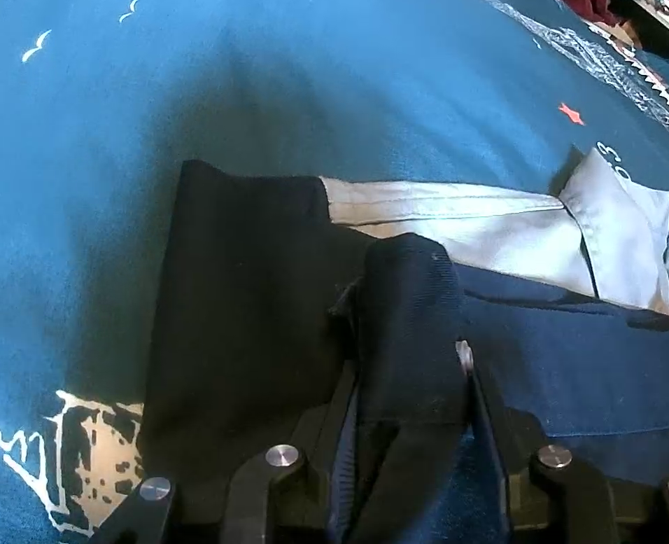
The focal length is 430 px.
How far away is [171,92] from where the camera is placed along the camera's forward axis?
0.146m

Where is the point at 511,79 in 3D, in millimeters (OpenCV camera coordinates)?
(132, -151, 290)

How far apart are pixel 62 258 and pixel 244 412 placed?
0.063 m

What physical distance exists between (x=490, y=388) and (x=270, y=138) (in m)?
0.115

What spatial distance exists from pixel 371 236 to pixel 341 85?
87 mm

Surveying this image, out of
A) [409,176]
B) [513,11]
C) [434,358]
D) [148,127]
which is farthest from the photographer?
[513,11]

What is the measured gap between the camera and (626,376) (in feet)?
0.484

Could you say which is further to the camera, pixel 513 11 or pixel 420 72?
pixel 513 11

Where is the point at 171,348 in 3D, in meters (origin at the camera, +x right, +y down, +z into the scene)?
(-0.042, 0.019, 0.104)

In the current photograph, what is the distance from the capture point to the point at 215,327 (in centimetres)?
11.3

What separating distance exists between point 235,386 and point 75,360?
42 mm

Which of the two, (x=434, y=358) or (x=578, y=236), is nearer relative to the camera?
(x=434, y=358)

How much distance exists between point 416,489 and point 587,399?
0.089 meters

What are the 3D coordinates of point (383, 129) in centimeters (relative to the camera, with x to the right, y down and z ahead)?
(2.0, -6.3, 18.3)

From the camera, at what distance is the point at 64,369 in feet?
0.285

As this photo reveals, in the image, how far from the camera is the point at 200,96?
0.151m

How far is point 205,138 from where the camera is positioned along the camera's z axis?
0.142 meters

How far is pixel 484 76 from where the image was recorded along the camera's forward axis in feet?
0.881

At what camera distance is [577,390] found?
0.460 feet

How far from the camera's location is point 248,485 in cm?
7.0

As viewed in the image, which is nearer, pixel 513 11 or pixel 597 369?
pixel 597 369

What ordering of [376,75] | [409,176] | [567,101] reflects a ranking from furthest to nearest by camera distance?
[567,101] > [376,75] > [409,176]

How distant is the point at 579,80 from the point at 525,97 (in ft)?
0.578
